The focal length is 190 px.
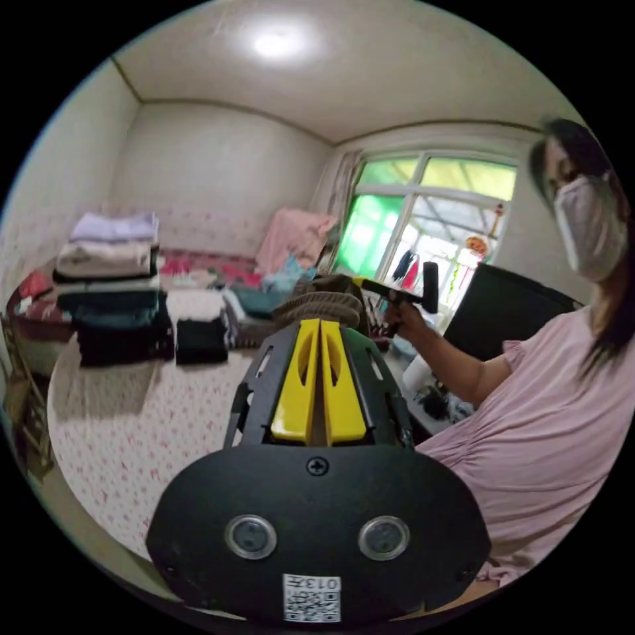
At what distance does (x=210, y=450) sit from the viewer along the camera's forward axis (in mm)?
392

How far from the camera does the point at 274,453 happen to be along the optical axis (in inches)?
1.93

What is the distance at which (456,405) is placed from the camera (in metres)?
0.810

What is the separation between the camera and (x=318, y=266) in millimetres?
2540

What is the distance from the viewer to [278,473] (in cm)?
4.3

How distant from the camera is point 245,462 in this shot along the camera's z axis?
0.045 metres
